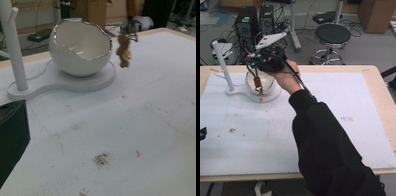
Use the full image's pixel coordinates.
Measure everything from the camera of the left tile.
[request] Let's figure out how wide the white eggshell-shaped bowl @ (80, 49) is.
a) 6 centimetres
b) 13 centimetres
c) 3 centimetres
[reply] b) 13 centimetres
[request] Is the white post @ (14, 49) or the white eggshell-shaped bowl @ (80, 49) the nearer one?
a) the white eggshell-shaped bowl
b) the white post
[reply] b) the white post
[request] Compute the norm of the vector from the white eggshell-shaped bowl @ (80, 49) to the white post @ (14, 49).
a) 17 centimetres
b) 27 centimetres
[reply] a) 17 centimetres
